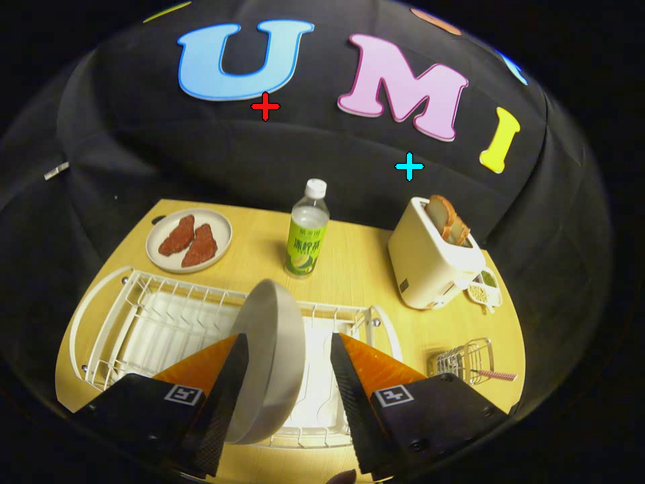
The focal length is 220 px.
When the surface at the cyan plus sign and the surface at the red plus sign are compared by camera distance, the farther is the surface at the cyan plus sign.
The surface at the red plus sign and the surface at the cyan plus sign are 41 centimeters apart.
